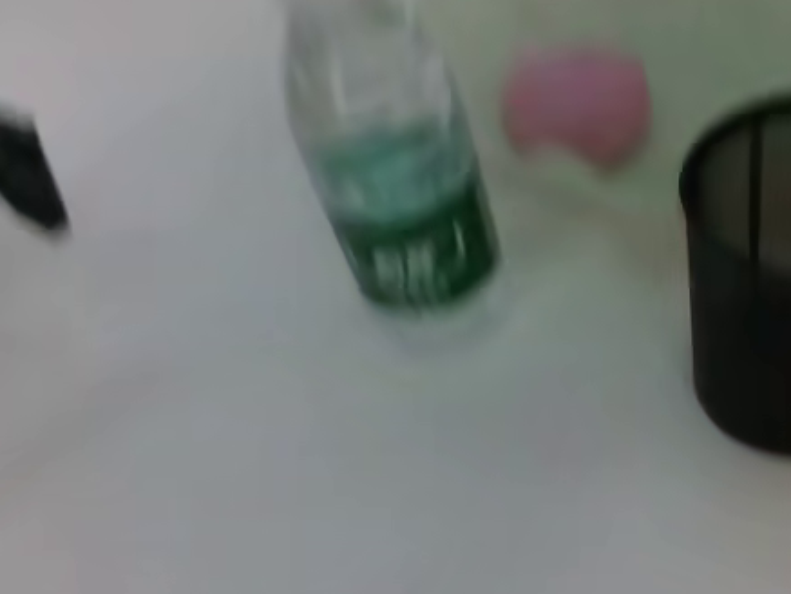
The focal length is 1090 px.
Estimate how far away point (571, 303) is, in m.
0.448
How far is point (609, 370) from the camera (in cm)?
42.5
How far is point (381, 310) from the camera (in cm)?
43.8
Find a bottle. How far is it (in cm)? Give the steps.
Pixel: (375, 107)
Edges: (300, 151), (453, 88)
Apparent size = √((453 - 300)² + (151 - 88)²) = 165 px
Actual size ≈ 5.6 cm
Depth = focal length · actual size / apparent size = 1090 · 5.6 / 165 = 37.0 cm
